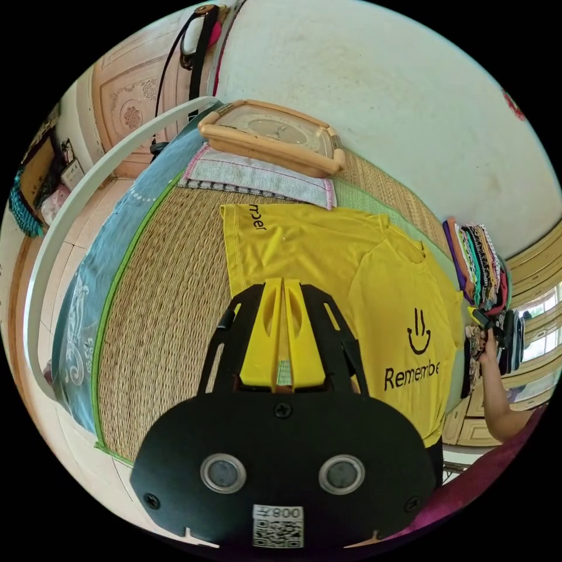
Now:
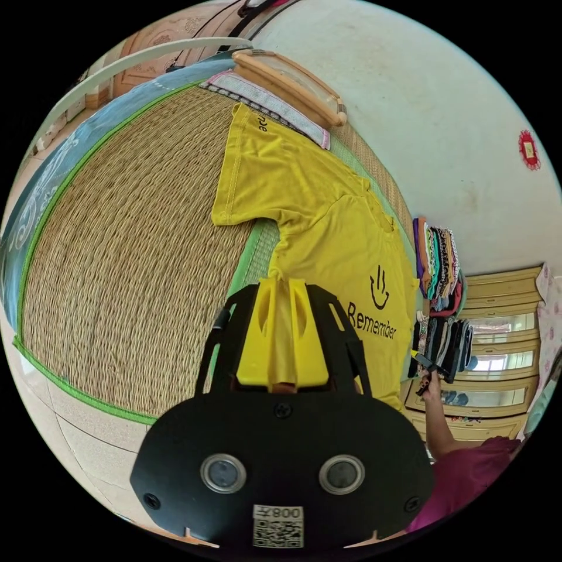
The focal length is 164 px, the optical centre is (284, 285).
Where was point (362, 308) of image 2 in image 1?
[401, 367]
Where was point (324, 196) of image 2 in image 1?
[342, 275]
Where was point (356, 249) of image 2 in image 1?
[387, 312]
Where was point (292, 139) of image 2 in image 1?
[292, 217]
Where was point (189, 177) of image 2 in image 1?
[204, 321]
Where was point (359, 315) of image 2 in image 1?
[399, 375]
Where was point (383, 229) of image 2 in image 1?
[414, 263]
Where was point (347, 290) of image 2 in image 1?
[384, 358]
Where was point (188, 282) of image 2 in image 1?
hidden
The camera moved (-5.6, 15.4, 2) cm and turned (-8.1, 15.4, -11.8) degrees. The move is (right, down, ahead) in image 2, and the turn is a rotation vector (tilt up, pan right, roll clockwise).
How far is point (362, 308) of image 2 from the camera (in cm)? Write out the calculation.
Match in image 1: (401, 367)
Lens distortion: too large to triangulate
Estimated depth ≈ 41.9 cm
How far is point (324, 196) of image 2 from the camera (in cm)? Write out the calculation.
Match in image 1: (342, 275)
Lens distortion: too large to triangulate
Estimated depth ≈ 35.3 cm
